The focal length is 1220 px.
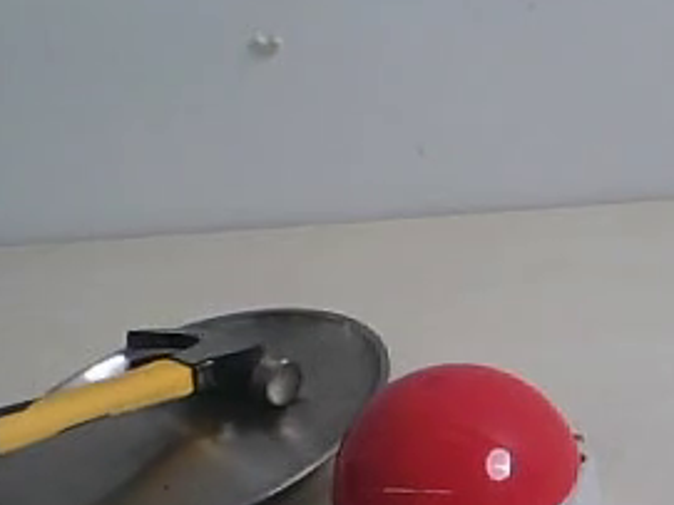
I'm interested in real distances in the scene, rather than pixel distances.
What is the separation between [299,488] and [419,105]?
299 mm

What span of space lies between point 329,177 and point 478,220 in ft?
0.358

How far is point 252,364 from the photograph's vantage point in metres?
0.599

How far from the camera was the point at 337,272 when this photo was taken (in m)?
0.749

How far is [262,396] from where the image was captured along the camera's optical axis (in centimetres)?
59.7

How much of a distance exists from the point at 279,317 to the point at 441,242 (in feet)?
0.420

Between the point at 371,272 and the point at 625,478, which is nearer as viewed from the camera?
the point at 625,478

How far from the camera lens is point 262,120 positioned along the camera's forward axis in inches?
31.83

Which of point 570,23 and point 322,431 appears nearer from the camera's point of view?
point 322,431

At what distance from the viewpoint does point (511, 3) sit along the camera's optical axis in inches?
27.36

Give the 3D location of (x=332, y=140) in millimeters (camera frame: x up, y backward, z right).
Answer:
(72, -794, -3)

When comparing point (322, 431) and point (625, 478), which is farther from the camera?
point (322, 431)

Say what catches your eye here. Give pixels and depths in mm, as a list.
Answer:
- button [458,451]: 397 mm

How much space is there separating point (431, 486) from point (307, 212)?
1.480 ft

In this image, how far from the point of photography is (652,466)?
48.2 cm

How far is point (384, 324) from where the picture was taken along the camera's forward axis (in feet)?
2.180

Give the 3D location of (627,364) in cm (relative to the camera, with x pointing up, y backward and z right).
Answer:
(-5.2, -55.8, 13.4)

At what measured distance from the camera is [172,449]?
1.970 feet
